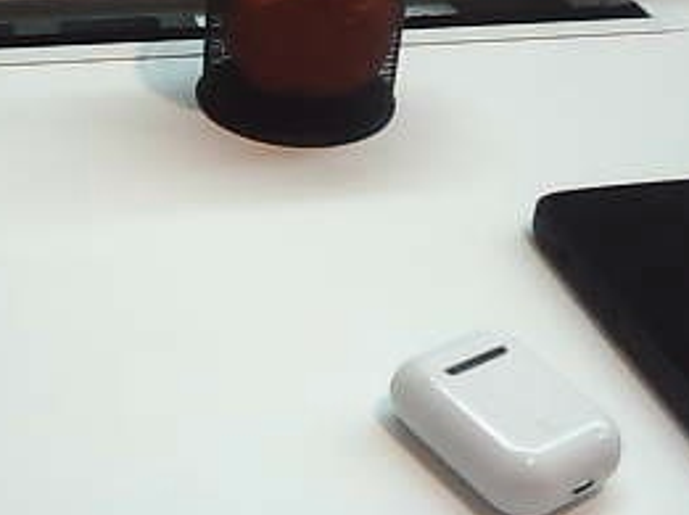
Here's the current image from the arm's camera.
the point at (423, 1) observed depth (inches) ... 23.7
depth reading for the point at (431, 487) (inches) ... 12.8
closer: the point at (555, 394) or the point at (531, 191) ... point at (555, 394)
